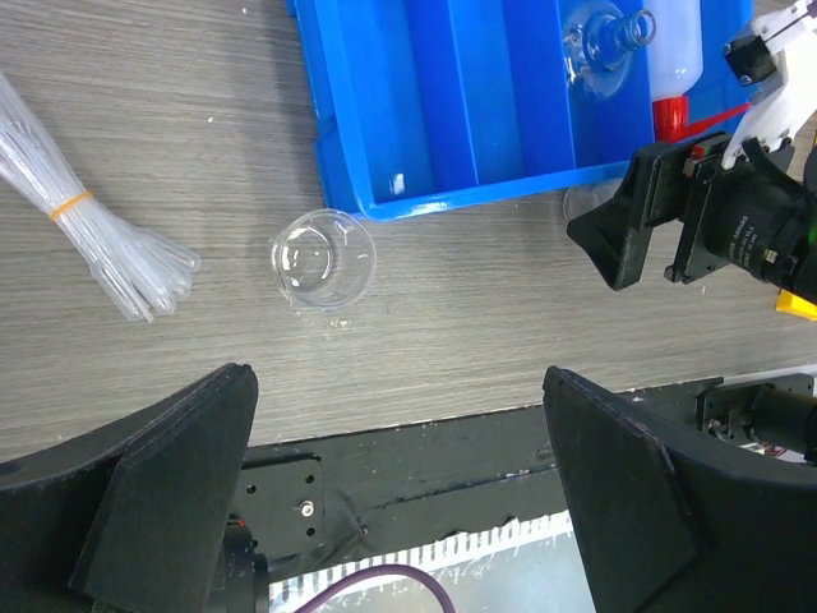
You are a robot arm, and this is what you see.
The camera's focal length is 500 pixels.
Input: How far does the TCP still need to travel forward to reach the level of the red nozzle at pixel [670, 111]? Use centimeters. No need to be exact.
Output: Measured along the approach axis, the fingertips are short of the red nozzle at pixel [670, 111] by 31 cm.
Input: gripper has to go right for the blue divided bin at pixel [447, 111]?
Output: Yes
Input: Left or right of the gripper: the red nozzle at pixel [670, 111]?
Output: To line up with the red nozzle at pixel [670, 111], the gripper must shift right.
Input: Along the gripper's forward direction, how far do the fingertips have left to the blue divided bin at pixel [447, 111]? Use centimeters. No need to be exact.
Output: The blue divided bin at pixel [447, 111] lies ahead of the gripper tips, along the gripper axis, by 24 cm.
